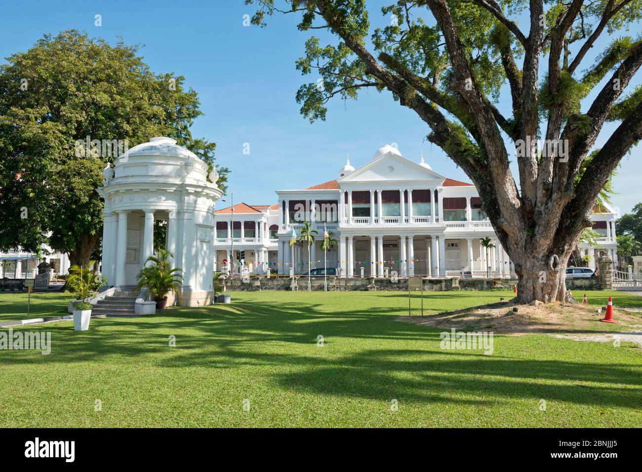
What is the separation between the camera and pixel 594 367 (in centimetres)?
629

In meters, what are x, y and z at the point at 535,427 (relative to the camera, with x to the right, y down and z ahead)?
(2.00, 1.79, 3.93)

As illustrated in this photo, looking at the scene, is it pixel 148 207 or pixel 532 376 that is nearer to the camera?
pixel 532 376

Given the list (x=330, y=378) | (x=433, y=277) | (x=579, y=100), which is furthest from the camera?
(x=433, y=277)

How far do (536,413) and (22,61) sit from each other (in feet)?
85.2

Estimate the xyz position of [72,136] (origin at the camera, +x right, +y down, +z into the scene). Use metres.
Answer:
(-12.91, -5.16, 21.86)

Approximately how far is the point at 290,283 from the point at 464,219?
77.4 ft

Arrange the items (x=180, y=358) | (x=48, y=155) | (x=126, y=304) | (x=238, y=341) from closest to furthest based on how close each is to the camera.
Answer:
(x=180, y=358) → (x=238, y=341) → (x=126, y=304) → (x=48, y=155)

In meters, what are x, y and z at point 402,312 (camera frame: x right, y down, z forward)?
(3.01, 2.83, 15.55)

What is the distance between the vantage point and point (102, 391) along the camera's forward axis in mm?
5234

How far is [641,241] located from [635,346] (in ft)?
255

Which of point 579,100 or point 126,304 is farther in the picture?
point 126,304

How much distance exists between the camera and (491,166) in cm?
1186

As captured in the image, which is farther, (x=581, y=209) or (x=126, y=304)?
(x=126, y=304)

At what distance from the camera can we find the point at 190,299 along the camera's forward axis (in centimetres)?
1647

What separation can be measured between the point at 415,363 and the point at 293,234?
34057 millimetres

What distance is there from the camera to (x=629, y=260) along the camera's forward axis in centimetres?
6278

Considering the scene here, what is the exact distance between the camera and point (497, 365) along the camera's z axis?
21.4 ft

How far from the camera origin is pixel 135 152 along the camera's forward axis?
662 inches

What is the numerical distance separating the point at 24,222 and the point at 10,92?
683cm

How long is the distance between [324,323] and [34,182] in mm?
16894

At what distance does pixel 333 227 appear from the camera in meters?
46.1

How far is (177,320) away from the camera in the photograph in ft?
42.6
